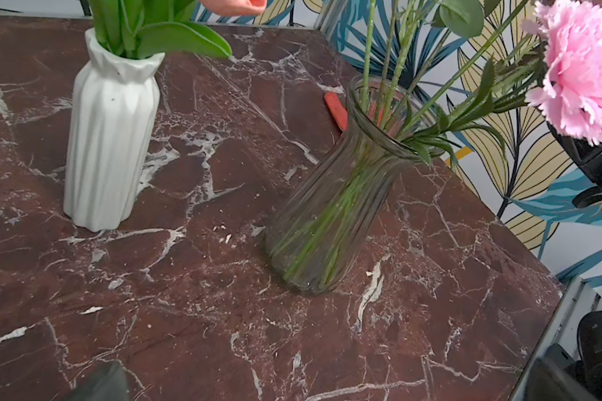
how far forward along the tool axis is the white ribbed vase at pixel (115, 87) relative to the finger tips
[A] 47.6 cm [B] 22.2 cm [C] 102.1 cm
B
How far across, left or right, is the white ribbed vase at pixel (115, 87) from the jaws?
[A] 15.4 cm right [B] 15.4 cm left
B
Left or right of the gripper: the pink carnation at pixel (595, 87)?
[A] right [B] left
A
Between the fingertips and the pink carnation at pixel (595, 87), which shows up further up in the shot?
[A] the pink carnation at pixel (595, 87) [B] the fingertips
A
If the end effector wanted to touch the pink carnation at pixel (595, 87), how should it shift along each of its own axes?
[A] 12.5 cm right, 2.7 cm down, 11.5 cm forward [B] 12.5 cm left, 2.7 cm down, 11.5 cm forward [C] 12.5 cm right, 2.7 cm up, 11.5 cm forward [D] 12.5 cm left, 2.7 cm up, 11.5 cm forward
C
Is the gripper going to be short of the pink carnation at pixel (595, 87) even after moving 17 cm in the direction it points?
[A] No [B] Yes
A
